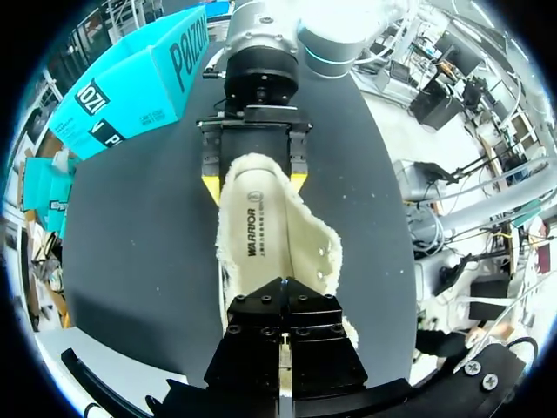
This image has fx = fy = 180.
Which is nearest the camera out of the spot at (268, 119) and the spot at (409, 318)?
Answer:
The spot at (268, 119)
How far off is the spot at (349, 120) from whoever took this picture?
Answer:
0.298 metres
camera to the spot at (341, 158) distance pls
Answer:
0.268 metres
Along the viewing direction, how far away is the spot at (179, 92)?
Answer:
0.232 metres
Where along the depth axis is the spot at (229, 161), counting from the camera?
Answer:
0.242 metres
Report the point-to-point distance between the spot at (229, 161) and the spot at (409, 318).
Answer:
0.373 metres
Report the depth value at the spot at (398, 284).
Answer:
0.225 metres
